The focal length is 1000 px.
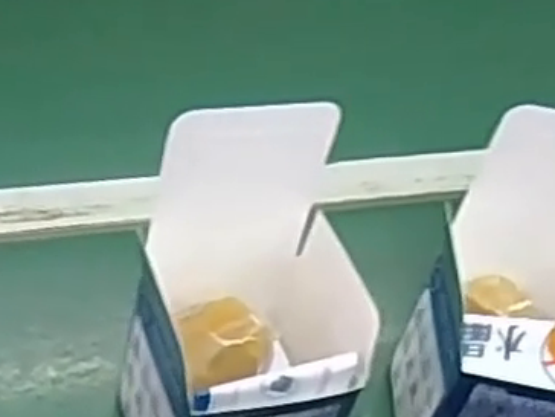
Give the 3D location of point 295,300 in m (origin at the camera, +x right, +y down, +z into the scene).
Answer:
(0.008, 0.045, 0.498)

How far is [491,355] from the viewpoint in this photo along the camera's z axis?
19.39 inches

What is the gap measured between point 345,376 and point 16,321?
0.24 m

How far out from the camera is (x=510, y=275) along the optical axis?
1.722ft

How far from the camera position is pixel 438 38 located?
1057 mm

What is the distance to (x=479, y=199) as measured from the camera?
49.6 cm

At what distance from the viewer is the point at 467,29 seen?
3.487 ft

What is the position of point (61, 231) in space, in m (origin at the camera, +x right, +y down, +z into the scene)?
(-0.131, 0.014, 0.597)

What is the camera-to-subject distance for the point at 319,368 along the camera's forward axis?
0.43 m

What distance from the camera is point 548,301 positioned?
0.54m

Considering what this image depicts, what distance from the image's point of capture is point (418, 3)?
1.04 meters

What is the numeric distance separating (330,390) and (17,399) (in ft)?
0.56

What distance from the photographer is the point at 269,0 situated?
961 mm

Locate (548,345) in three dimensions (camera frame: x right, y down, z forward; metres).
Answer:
(0.128, 0.065, 0.497)
